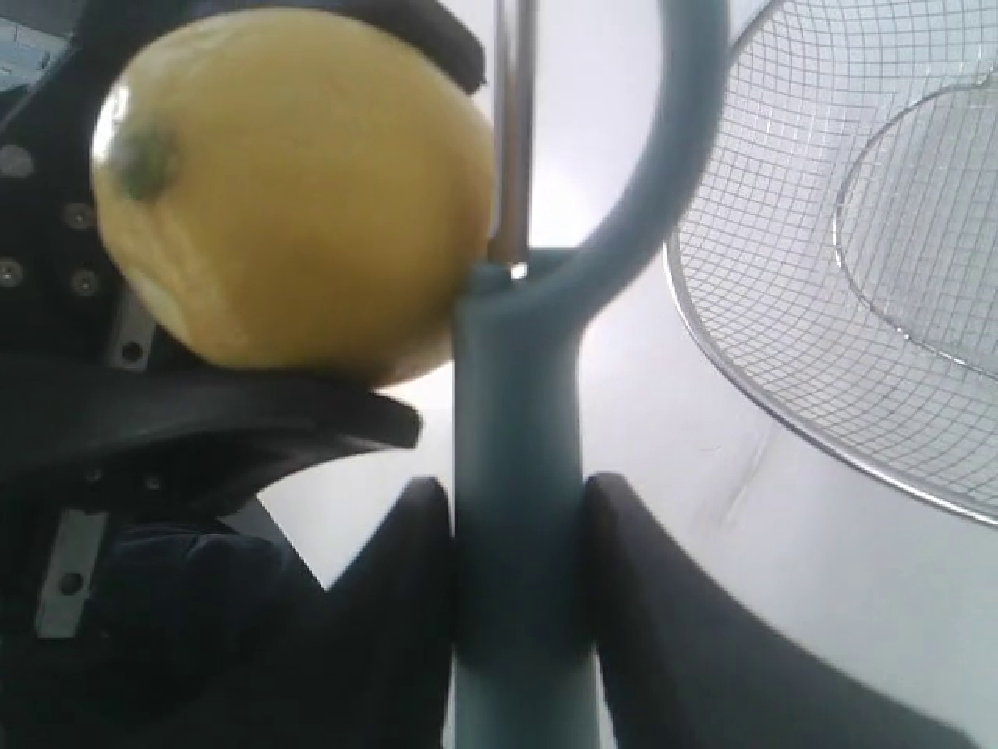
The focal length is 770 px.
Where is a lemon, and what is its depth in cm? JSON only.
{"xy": [297, 189], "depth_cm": 9.7}
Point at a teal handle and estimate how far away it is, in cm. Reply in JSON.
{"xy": [523, 470], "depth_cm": 10.1}
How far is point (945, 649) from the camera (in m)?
0.279
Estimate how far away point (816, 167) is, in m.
0.350
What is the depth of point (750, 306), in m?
0.343
